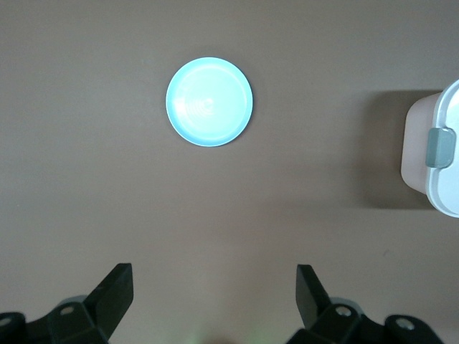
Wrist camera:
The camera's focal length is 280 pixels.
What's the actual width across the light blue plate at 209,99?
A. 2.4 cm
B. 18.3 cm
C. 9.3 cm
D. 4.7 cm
B.
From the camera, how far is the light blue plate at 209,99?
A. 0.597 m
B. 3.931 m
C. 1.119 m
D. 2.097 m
A.
